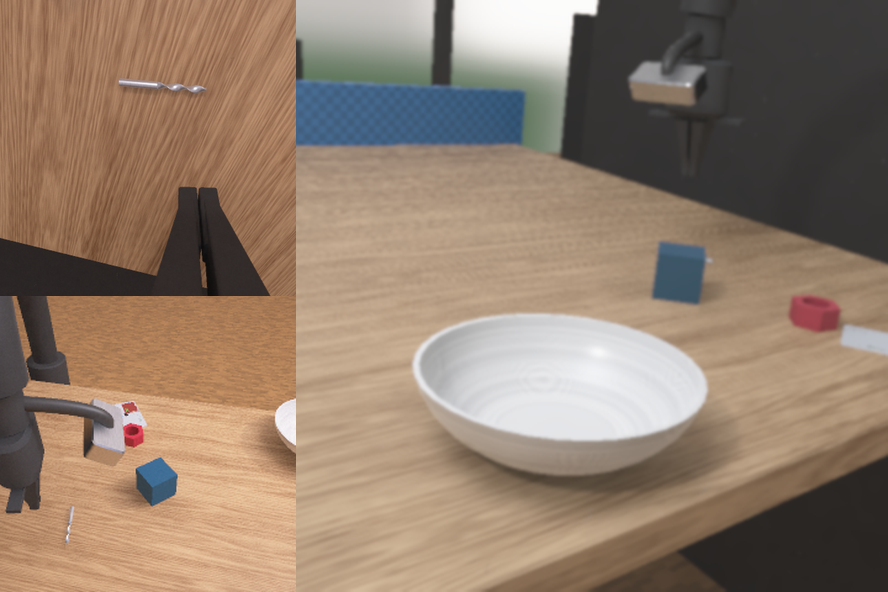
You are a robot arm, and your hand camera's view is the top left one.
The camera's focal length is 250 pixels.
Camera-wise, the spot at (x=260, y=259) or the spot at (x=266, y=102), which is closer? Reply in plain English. The spot at (x=266, y=102).
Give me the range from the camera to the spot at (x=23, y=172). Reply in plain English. About 24 centimetres.
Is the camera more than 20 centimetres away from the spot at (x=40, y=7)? no
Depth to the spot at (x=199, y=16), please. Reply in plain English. The depth is 15 centimetres.
